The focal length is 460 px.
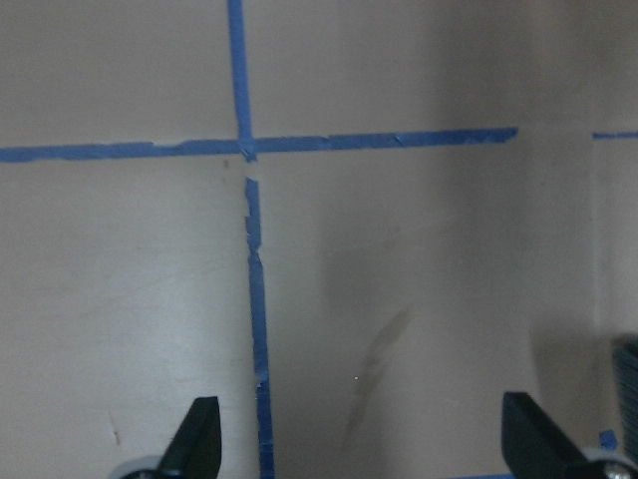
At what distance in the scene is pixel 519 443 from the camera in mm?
133

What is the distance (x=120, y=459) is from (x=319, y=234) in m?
0.209

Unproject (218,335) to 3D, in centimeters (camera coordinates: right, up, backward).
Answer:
(-7.1, -6.5, -31.7)

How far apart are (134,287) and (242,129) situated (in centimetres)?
13.1

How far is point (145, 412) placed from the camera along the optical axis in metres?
0.319

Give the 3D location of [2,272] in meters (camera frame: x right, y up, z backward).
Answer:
(-0.217, -0.021, -0.313)

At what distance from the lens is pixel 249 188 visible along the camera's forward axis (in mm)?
314

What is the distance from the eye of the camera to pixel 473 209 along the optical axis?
317mm

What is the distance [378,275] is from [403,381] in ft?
0.249

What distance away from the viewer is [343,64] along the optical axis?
0.312 m

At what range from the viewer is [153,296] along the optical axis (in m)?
0.316

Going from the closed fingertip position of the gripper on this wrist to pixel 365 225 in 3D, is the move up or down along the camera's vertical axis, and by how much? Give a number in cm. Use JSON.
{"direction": "up", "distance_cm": 6.9}

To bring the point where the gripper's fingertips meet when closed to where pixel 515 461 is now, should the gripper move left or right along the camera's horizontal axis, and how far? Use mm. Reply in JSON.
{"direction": "right", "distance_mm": 45}

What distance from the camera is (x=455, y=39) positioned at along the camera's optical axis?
313 millimetres

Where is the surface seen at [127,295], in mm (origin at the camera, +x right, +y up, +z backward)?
(-133, -37, -315)

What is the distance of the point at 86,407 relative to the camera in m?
0.318

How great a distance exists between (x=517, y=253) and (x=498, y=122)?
0.091 meters

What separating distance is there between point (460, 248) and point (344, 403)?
0.134 metres

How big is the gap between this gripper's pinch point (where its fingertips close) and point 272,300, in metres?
0.164

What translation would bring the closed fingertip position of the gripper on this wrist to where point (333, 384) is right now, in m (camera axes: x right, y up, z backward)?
(-0.004, -0.042, -0.160)

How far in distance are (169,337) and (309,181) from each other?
0.144 meters

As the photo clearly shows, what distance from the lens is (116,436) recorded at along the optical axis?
12.56 inches
